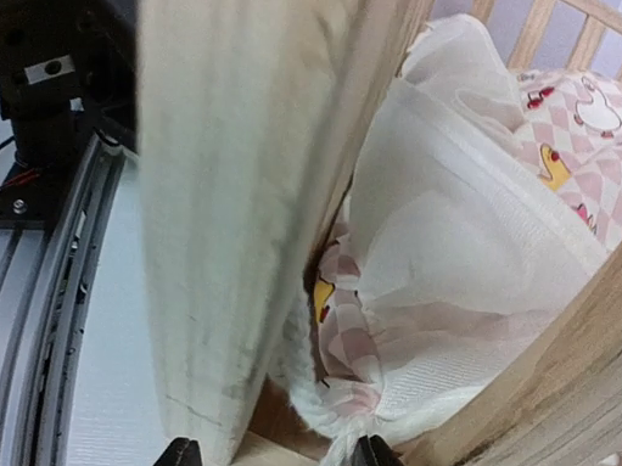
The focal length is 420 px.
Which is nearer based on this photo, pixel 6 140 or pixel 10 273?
pixel 10 273

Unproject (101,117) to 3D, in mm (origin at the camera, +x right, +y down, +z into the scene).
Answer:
(-60, -34, 108)

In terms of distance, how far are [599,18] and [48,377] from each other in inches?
27.17

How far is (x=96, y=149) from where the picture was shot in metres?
0.409

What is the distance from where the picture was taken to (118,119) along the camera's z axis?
0.106 meters

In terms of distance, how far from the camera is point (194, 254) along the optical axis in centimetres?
6.8

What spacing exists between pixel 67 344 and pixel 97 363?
28 millimetres

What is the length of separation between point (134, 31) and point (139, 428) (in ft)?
0.782

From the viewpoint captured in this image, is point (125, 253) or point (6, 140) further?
point (6, 140)

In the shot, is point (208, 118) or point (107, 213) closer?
point (208, 118)

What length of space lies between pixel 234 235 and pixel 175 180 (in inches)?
0.48

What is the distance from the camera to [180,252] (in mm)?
69

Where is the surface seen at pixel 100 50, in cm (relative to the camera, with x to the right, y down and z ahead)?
(-5.8, -5.2, 9.9)

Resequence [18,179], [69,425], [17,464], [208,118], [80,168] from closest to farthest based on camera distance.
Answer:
[208,118] → [17,464] → [69,425] → [18,179] → [80,168]

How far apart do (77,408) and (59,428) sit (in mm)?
19

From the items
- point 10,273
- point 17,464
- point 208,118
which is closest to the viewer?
point 208,118

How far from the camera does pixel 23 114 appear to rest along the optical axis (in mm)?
293

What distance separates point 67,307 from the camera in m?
0.274

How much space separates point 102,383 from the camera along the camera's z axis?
0.794 ft

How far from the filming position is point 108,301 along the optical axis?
0.953ft

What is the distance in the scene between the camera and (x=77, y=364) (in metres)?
0.247

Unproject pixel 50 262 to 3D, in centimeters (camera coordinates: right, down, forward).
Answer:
(-20.8, 2.3, 29.0)

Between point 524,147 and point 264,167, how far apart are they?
21.1 centimetres
